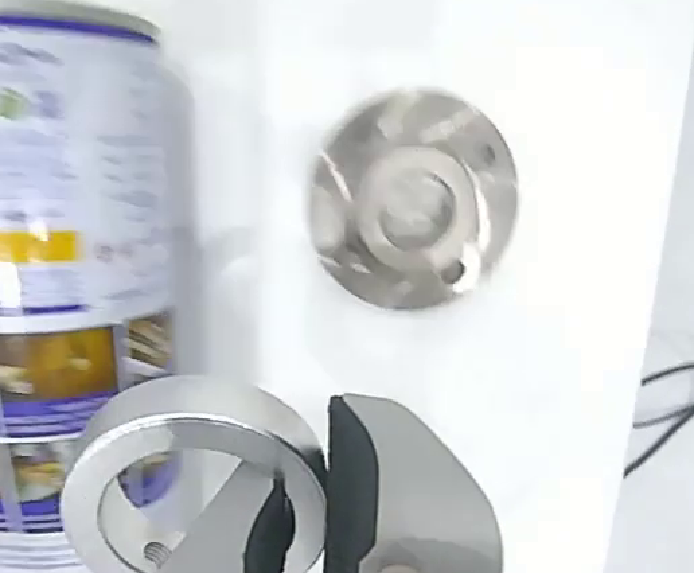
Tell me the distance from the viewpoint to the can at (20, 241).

0.134 metres

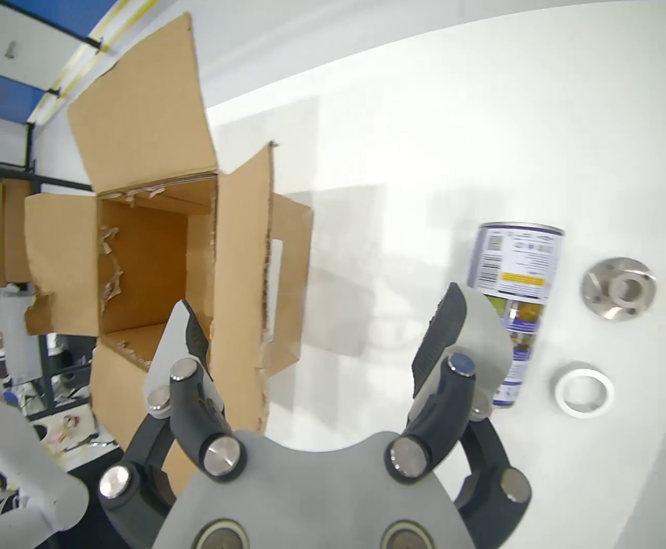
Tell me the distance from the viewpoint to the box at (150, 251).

0.449 metres

